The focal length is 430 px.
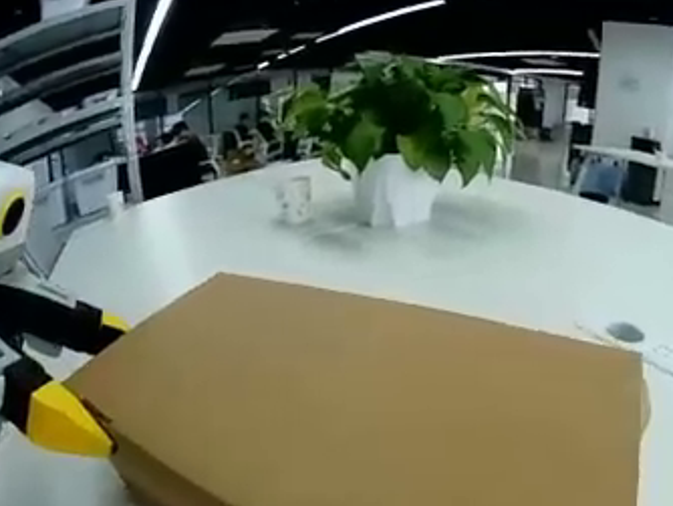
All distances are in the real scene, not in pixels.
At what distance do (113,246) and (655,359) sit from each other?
1066 mm

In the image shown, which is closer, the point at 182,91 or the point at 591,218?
the point at 591,218

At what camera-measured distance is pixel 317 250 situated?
25.32 inches

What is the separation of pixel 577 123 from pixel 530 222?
5.10 meters

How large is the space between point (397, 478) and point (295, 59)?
7257mm

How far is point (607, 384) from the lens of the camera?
14.0 centimetres

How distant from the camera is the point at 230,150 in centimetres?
620.2

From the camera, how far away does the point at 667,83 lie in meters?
3.63

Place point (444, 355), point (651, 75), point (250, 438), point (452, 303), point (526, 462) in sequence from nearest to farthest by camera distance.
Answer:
point (526, 462)
point (250, 438)
point (444, 355)
point (452, 303)
point (651, 75)

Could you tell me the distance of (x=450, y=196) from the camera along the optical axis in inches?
37.64

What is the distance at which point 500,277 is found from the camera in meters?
0.49

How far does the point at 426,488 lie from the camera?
10.9cm

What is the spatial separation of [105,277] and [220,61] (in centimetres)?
655.7

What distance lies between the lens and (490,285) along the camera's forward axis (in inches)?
18.52

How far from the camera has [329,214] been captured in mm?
857

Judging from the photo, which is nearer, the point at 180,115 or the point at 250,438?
the point at 250,438

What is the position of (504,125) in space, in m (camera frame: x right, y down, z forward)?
(0.251, -0.216, 0.631)

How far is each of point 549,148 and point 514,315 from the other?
544.8 cm

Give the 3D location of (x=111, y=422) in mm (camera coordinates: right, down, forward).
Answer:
(-111, 68, 170)

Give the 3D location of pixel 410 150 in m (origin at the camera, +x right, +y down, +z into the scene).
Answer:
(0.097, -0.150, 0.598)

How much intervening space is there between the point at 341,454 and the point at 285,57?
7247mm

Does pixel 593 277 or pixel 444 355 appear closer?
pixel 444 355

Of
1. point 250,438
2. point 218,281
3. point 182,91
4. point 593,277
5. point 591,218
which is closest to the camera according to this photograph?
point 250,438
